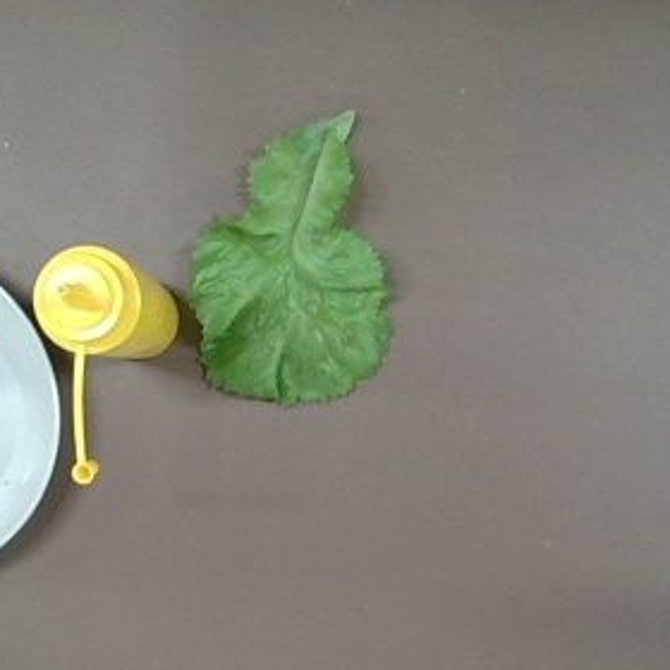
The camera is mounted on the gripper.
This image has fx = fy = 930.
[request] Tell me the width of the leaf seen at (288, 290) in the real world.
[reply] 10.5 cm
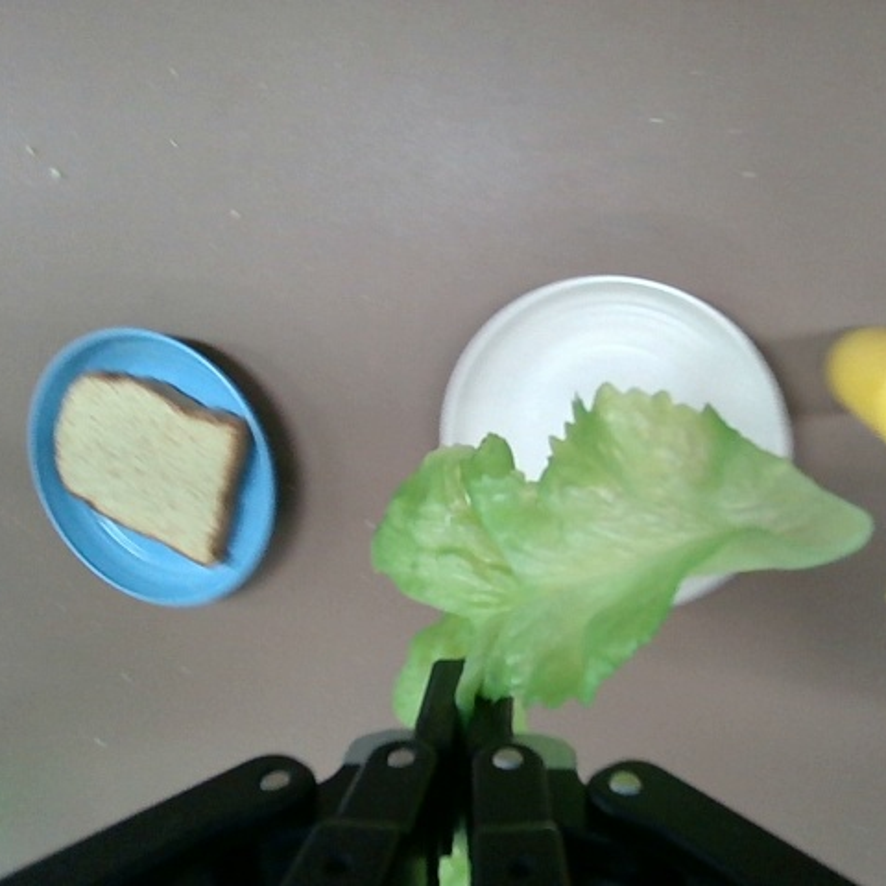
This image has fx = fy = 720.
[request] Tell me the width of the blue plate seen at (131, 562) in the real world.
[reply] 20.7 cm
